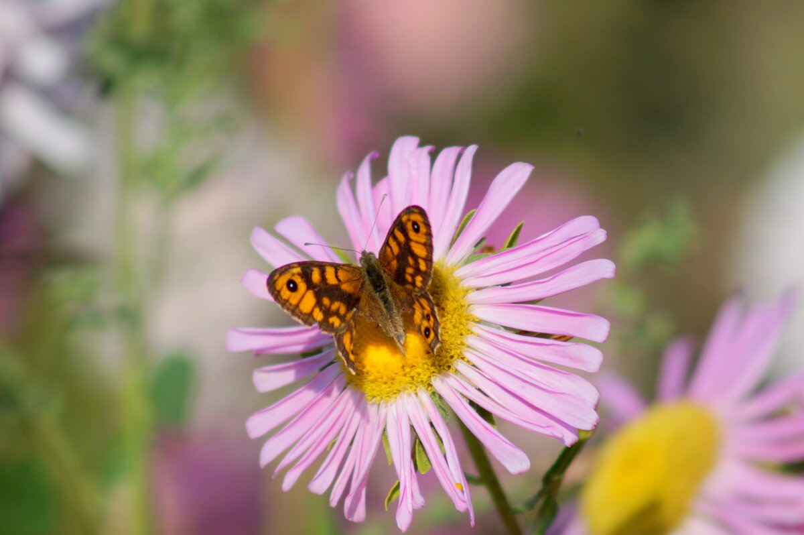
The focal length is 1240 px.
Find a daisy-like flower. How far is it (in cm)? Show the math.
Position in the image: (462, 355)
Edge pixels: (276, 471), (591, 217)
Apparent size = √((591 - 276)² + (471 - 217)²) = 405 px
Real size ≈ 6.4 cm
Distance from the camera = focal length × real size / apparent size = 1240 × 6.4 / 405 = 19.6 cm
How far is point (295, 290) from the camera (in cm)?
18.7
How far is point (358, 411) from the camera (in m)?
0.200
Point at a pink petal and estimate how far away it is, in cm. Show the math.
Position in the image: (526, 261)
Edge pixels: (461, 278), (604, 238)
Apparent size = √((604 - 461)² + (278 - 238)²) = 148 px
Real size ≈ 2.3 cm
Distance from the camera = focal length × real size / apparent size = 1240 × 2.3 / 148 = 19.3 cm
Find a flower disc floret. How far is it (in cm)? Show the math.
Position in the image: (417, 353)
Edge pixels: (361, 390), (467, 292)
Apparent size = √((467 - 361)² + (390 - 292)²) = 144 px
Real size ≈ 2.3 cm
Distance from the camera = focal length × real size / apparent size = 1240 × 2.3 / 144 = 19.8 cm
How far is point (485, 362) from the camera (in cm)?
19.3
